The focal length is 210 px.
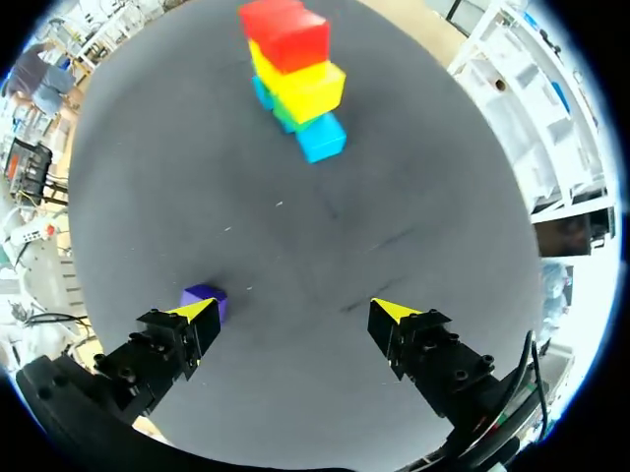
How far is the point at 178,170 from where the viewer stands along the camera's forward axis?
0.590 feet

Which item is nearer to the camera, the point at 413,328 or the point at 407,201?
the point at 413,328

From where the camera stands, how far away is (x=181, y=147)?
7.19 inches

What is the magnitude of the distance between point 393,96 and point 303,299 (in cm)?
23.0

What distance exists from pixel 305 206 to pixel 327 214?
0.062 feet

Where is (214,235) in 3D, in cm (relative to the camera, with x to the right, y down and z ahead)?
(-7.7, 0.5, 17.2)

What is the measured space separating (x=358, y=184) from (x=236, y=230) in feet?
0.366

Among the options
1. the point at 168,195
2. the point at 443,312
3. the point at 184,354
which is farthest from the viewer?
the point at 168,195

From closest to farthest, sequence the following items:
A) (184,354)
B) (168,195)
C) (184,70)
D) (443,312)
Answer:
1. (184,354)
2. (443,312)
3. (168,195)
4. (184,70)

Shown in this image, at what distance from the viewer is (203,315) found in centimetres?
8.9

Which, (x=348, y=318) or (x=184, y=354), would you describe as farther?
(x=348, y=318)

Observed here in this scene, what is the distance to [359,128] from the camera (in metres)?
0.178

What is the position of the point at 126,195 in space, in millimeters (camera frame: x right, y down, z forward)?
(-210, -41, 180)

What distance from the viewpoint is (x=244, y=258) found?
169mm

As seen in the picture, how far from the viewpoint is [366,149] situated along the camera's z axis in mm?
175

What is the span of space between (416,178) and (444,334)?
0.151 metres

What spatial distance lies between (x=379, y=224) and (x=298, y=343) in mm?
123

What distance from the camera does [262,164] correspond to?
0.580 feet

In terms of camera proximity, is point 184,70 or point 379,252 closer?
point 379,252

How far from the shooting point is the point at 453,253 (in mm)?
162

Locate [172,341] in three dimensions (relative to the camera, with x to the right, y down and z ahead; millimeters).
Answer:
(-47, 41, 57)

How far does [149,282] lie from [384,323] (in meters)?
0.216

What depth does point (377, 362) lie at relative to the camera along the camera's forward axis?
6.06 inches
